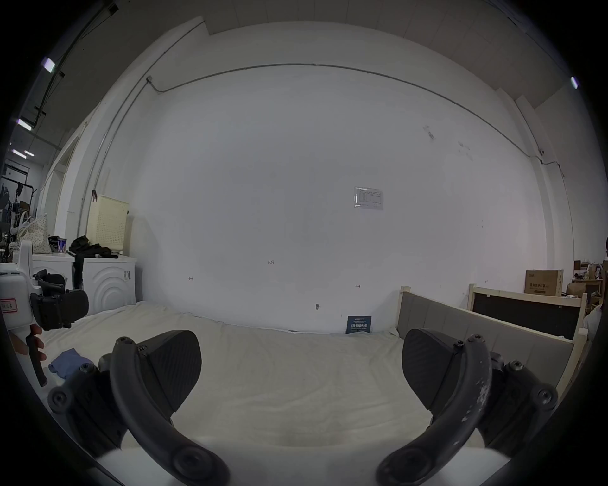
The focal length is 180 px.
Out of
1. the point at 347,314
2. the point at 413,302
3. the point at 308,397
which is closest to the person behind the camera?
the point at 308,397

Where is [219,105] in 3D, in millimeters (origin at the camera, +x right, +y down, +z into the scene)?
(-841, -1377, 1322)

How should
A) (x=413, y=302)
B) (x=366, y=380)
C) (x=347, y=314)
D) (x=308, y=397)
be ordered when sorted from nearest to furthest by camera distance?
(x=308, y=397) < (x=366, y=380) < (x=413, y=302) < (x=347, y=314)

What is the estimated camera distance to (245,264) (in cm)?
121.0

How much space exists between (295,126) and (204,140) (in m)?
0.837

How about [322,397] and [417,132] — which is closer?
[322,397]

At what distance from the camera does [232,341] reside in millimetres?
838

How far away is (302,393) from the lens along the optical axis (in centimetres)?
49.8

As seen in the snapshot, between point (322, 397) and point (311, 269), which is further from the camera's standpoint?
point (311, 269)

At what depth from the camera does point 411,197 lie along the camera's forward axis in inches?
48.86

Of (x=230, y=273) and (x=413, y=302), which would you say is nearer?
(x=413, y=302)

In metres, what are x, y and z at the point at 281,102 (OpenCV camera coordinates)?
(-0.208, -1.278, 1.290)

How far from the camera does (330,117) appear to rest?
50.16 inches

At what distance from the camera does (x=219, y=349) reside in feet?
2.390

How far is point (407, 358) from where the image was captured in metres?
0.075

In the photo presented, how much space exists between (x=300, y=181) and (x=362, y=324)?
1120 millimetres

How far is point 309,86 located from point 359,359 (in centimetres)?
215.7

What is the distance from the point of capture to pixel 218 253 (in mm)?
1220

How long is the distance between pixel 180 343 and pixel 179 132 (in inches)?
83.70

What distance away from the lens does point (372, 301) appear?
1180mm

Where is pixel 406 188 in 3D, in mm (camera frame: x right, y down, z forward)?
(820, -440, 1246)

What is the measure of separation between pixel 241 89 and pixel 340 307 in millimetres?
2206

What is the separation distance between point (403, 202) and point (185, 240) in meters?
1.740
